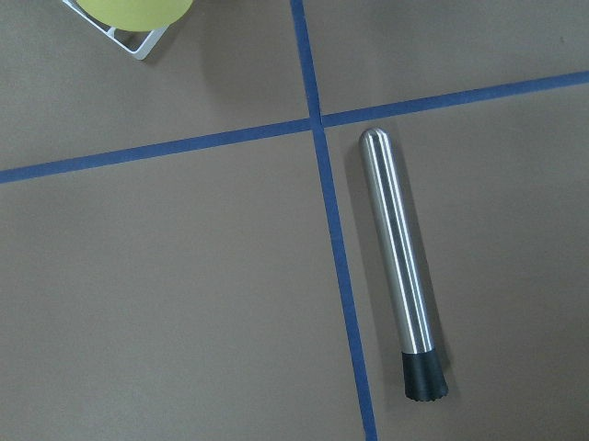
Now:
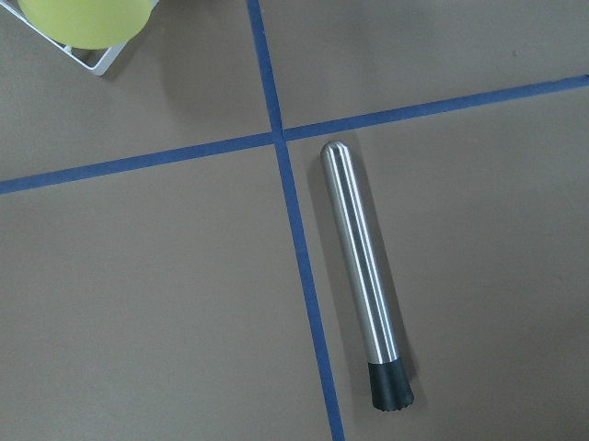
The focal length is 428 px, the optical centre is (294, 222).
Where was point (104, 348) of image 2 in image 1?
[141, 329]
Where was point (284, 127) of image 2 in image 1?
[323, 113]
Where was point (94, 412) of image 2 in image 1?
[130, 391]
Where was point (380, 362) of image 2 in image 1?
[414, 352]
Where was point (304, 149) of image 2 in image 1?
[342, 135]
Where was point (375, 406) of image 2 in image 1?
[407, 396]
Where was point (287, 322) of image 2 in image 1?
[321, 308]
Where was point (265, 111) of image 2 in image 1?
[304, 97]
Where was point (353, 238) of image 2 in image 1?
[391, 227]
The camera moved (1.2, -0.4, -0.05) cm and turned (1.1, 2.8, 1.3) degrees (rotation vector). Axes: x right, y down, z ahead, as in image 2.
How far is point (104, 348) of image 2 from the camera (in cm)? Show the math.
In image 1: (141, 329)
Lens distortion: small
With the camera's turn undone = (141, 329) rotated by (-1.1, -2.8, -1.3) degrees = (119, 344)
Parallax in x = 119 − 104 = 15 px
Pixels from centre = 119 − 294 = -175 px
Depth = (focal length × move right − pixels from centre × move ahead) ÷ parallax = (428 × 1.2 − (-175) × (-0.05)) ÷ 15 = (513.6 − 8.75) ÷ 15 = 504.85 ÷ 15 = 33.7 cm
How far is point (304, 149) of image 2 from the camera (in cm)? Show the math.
In image 1: (342, 135)
Lens distortion: small
With the camera's turn undone = (342, 135) rotated by (-1.1, -2.8, -1.3) degrees = (319, 143)
Parallax in x = 319 − 304 = 15 px
Pixels from centre = 319 − 294 = 25 px
Depth = (focal length × move right − pixels from centre × move ahead) ÷ parallax = (428 × 1.2 − 25 × (-0.05)) ÷ 15 = (513.6 − (-1.25)) ÷ 15 = 514.85 ÷ 15 = 34.3 cm
